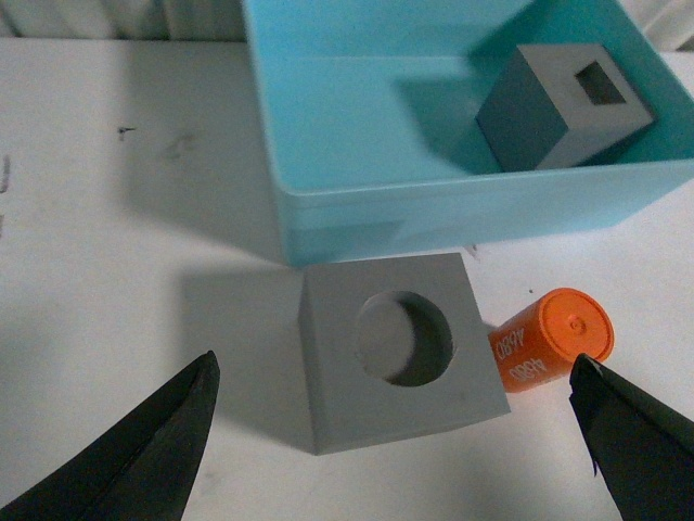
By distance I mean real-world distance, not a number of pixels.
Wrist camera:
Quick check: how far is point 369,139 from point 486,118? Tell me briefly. Straight line: 10.7 cm.
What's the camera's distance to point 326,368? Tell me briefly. Somewhere near 20.1 cm.
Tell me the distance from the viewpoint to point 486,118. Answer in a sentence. I'd say 38.5 cm.
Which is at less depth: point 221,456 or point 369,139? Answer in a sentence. Point 221,456 is in front.
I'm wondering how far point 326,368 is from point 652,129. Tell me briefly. About 32.1 cm apart.
